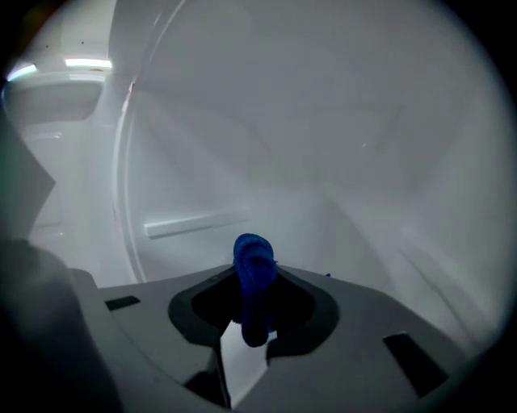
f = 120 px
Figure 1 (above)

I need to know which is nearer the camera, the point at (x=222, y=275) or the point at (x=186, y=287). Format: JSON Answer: {"estimate": "point at (x=186, y=287)"}
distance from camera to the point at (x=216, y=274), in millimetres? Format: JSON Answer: {"estimate_mm": 77}
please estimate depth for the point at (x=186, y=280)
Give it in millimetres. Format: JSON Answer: {"estimate_mm": 63}
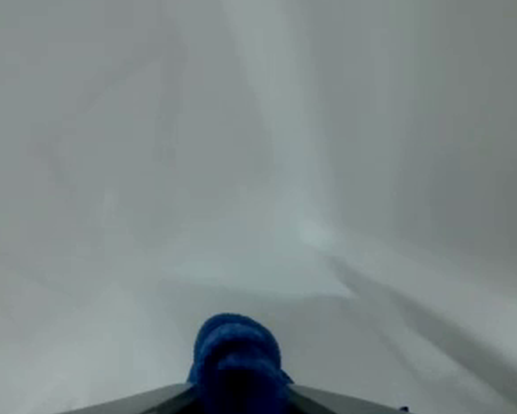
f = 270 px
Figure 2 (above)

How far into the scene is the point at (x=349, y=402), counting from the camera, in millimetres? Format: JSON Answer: {"estimate_mm": 71}
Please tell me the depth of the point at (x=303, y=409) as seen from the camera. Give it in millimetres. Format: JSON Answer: {"estimate_mm": 68}
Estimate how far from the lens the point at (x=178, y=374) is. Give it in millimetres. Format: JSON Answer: {"estimate_mm": 142}
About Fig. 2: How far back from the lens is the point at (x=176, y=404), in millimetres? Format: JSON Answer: {"estimate_mm": 69}
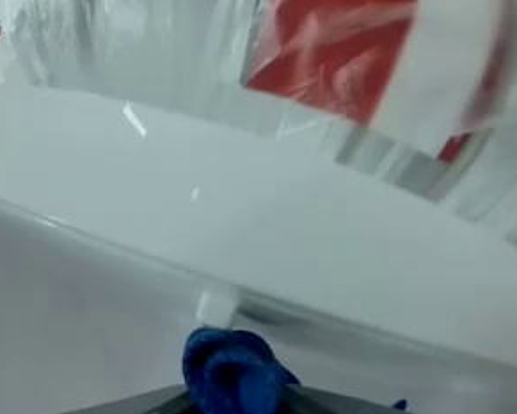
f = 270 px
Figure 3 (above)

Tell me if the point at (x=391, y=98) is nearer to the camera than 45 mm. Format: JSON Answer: {"estimate": false}
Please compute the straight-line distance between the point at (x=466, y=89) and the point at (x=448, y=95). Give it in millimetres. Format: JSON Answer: {"estimate_mm": 8}
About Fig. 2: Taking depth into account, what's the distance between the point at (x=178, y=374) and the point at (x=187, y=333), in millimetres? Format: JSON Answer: {"estimate_mm": 29}
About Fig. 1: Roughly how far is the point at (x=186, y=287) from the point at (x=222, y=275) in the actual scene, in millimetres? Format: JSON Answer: {"estimate_mm": 26}
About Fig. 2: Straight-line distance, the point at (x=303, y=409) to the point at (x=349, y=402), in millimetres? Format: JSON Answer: {"estimate_mm": 16}
